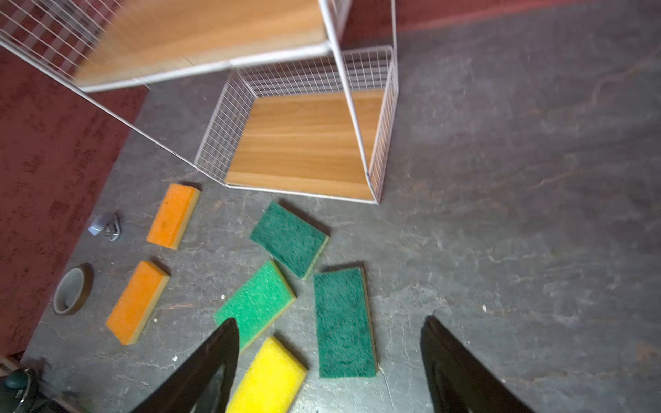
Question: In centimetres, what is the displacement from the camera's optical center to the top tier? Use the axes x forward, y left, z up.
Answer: (19.4, 13.6, 12.6)

